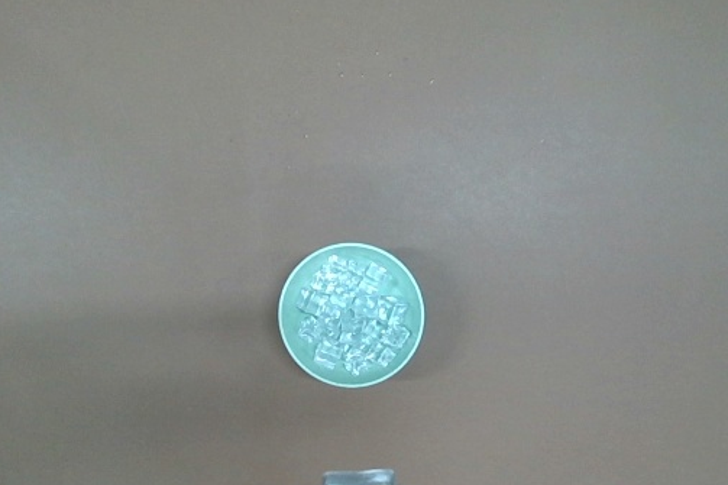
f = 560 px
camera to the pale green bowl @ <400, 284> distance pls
It's about 54.6 centimeters away.

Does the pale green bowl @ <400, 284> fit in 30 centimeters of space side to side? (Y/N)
Y

